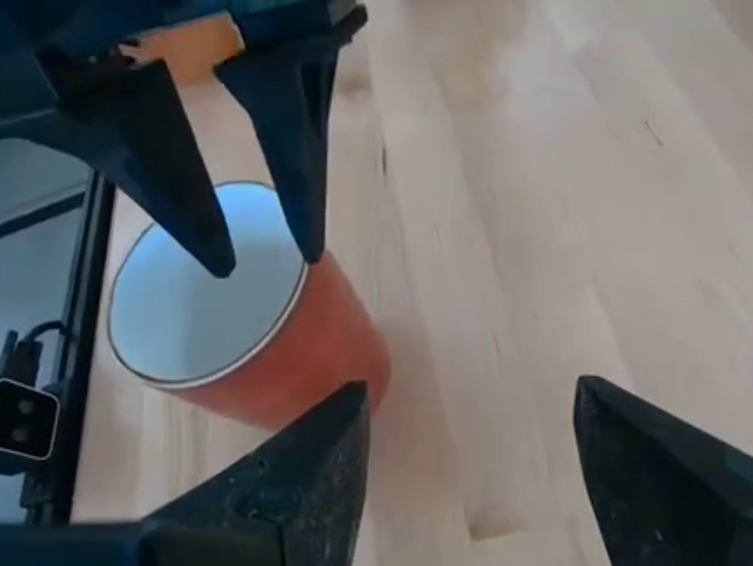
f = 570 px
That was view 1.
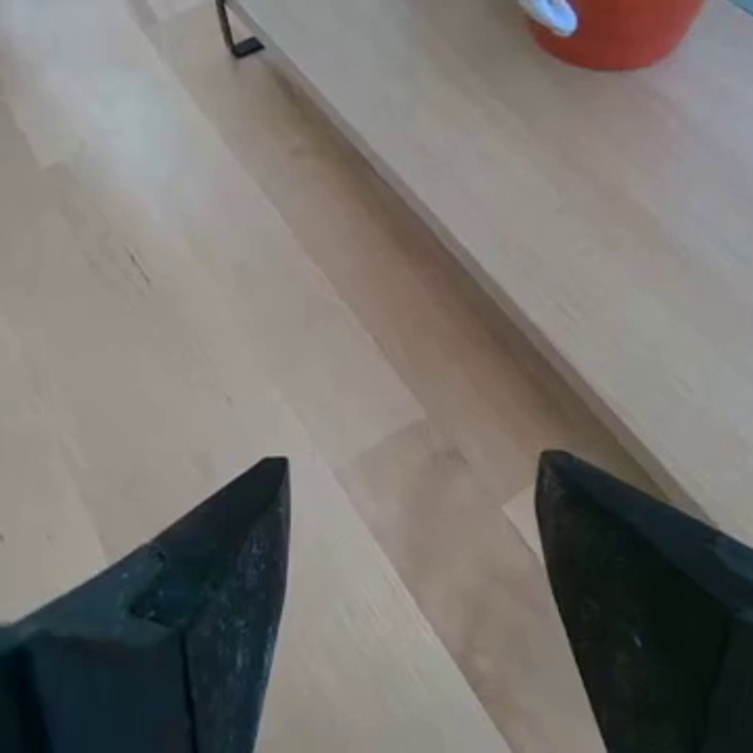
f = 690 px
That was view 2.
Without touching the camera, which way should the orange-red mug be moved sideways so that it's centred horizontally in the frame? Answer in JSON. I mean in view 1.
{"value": "right"}
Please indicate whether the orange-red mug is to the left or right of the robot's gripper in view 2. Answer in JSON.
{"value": "right"}
